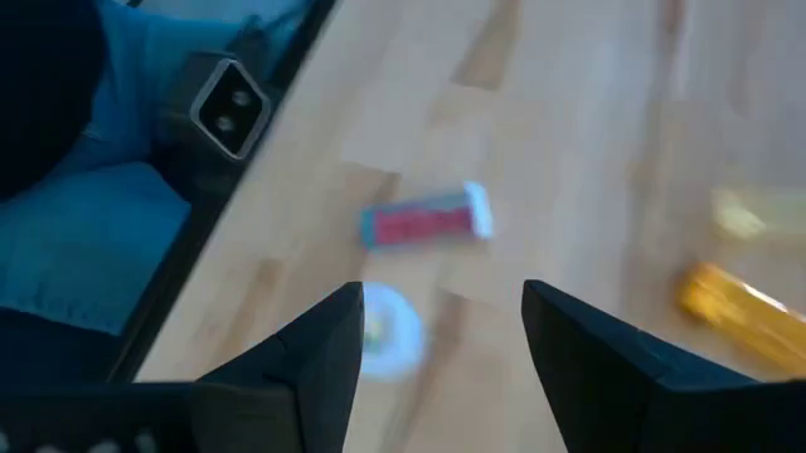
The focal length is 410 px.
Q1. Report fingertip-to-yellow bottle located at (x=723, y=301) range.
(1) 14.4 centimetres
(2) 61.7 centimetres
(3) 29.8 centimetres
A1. (1) 14.4 centimetres

